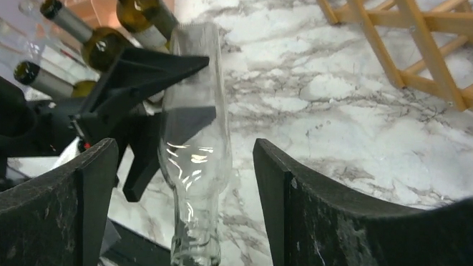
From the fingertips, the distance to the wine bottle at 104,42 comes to 34 centimeters.
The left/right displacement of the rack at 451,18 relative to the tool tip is 24 centimeters to the right.
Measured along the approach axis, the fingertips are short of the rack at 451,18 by 17 centimeters.
